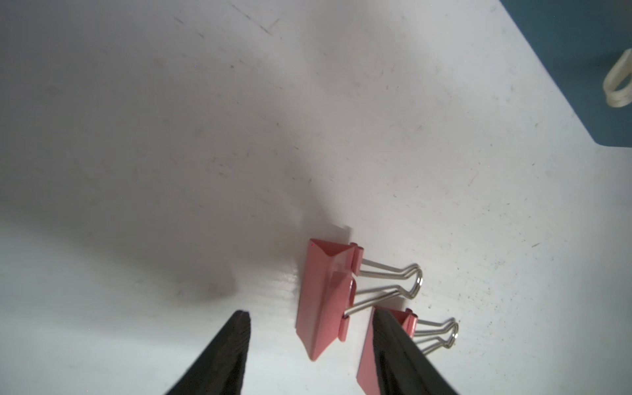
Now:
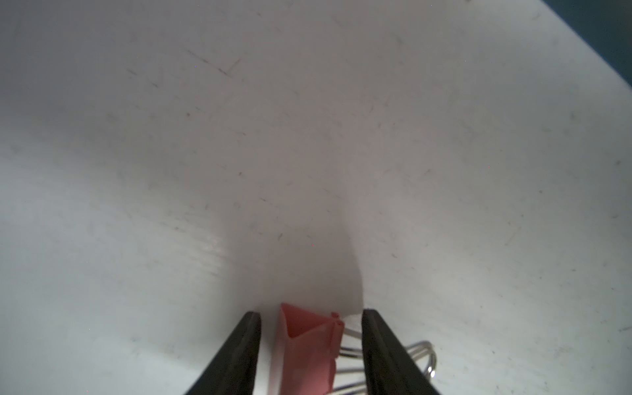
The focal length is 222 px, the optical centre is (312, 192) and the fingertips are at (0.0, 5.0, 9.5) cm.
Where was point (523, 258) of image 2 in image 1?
[478, 196]
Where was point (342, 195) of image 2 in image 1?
[358, 145]
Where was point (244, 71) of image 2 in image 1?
[282, 30]
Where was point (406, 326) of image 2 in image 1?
[401, 252]
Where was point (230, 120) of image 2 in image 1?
[270, 75]
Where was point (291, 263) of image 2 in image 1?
[318, 203]
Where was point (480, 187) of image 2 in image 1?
[453, 141]
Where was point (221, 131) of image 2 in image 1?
[262, 84]
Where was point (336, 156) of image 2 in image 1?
[355, 112]
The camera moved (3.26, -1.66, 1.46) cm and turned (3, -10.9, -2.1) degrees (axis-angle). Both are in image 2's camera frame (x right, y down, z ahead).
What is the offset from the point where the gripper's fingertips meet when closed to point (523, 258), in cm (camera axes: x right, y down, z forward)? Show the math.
Same point in image 1: (478, 196)
Lens distortion: small
Without the rotation = (478, 196) rotated by (-3, 10.9, 2.1) degrees = (556, 218)
Parallax in y = 218 - 258 = -40 px
Pixels from centre = 218 - 192 = 26 px
Depth = (focal length * move down - pixels from centre * move ahead) / parallax = (222 * (-1.66) - 26 * 1.46) / (-40) = (-368.52 - 37.96) / (-40) = -406.48 / (-40) = 10.2 cm
Right of the camera ≈ 9.8 cm
Down from the camera ≈ 2.8 cm
From the fingertips = (right, down, depth) - fingertips = (9.8, 2.8, 10.2) - (0.0, 5.0, 9.5) = (9.8, -2.2, 0.7) cm
Between the fingers? no
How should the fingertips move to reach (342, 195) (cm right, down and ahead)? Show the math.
Same point in image 1: (358, 145)
Lens distortion: small
Without the rotation = (358, 145) rotated by (-3, 10.9, 2.1) degrees = (405, 157)
Parallax in x = 405 - 342 = 63 px
Pixels from centre = 405 - 312 = 93 px
Depth = (focal length * move right - pixels from centre * move ahead) / parallax = (222 * 3.26 - 93 * 1.46) / 63 = (723.72 - 135.78) / 63 = 587.94 / 63 = 9.3 cm
Right of the camera = (x - centre x) * depth / focal length = (342 - 312) * 9.3 / 222 = 1.3 cm
Down from the camera = (y - centre y) * depth / focal length = (195 - 192) * 9.3 / 222 = 0.1 cm
From the fingertips = (right, down, depth) - fingertips = (1.3, 0.1, 9.3) - (0.0, 5.0, 9.5) = (1.3, -4.9, -0.2) cm
Between the fingers? no
